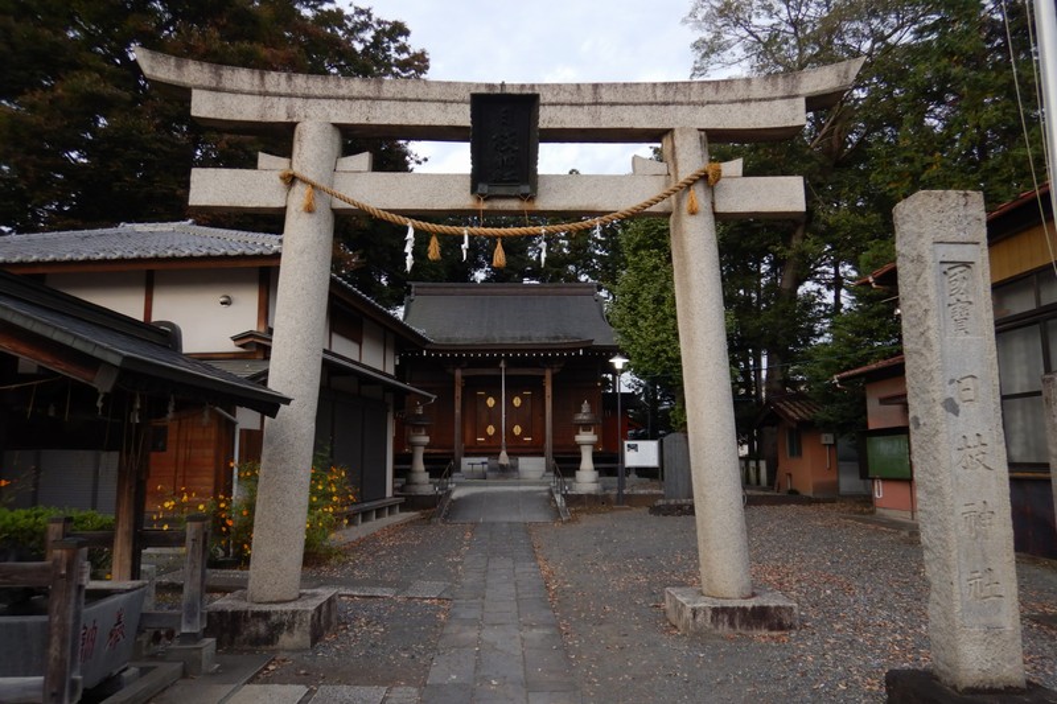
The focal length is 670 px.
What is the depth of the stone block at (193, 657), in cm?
477.0
